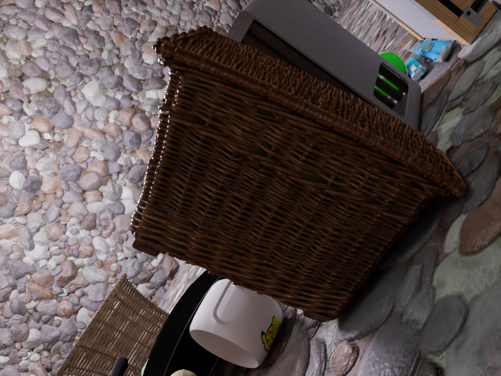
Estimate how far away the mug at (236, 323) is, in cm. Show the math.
Edge pixels: (198, 307), (273, 340)
Actual span: about 9.4 cm
Span in the image = sqrt((273 - 198)^2 + (340 - 307)^2) = 82 px
Focal length: about 480 px
Depth = focal length * actual span / span in the image = 480 * 9.4 / 82 = 55.0 cm
